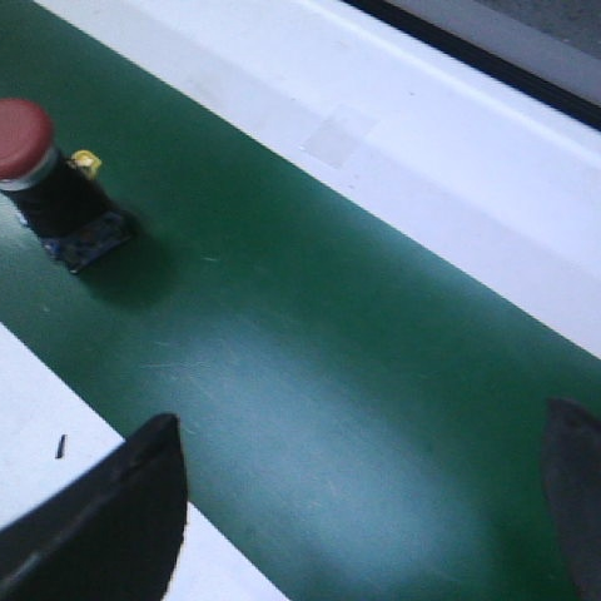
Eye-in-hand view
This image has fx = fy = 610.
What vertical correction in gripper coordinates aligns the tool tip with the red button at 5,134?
up: 1.6 in
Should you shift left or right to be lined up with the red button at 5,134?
left
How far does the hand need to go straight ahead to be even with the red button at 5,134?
5.6 in
